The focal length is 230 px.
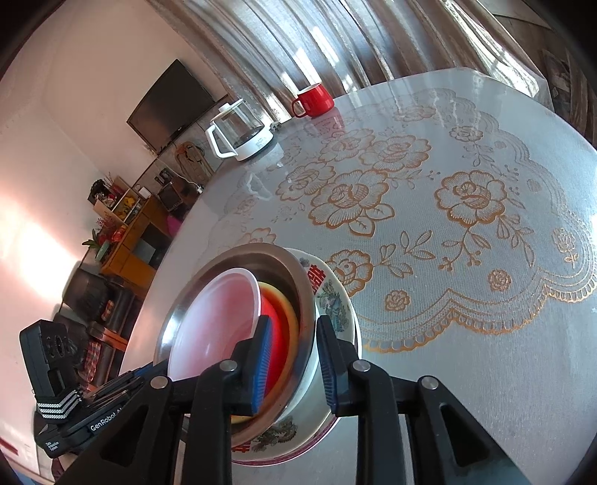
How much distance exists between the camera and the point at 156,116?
1.633 meters

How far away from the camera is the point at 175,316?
20.1 centimetres

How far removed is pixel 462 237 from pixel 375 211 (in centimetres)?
10.4

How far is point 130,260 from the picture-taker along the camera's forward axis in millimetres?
2194

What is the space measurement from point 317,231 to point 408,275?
12.8cm

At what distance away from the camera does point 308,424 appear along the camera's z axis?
0.380 feet

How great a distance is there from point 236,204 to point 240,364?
41.9cm

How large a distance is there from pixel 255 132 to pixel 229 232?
0.355m

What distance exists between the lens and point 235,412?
6.4cm

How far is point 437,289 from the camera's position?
158 mm

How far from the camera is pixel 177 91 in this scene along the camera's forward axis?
4.719ft

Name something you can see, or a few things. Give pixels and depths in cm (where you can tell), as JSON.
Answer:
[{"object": "yellow bowl", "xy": [289, 309]}, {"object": "red bowl", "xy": [278, 335]}, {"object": "floral porcelain bowl", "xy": [335, 297], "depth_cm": 16.2}]

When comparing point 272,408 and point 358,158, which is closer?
point 272,408

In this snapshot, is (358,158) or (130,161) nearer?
(358,158)

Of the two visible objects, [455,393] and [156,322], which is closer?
[455,393]

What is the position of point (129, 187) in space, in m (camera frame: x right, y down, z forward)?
(-2.251, -1.007, 2.460)

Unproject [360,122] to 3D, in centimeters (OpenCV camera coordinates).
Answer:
(14.2, -28.7, 40.0)

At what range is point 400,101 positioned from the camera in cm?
37.9
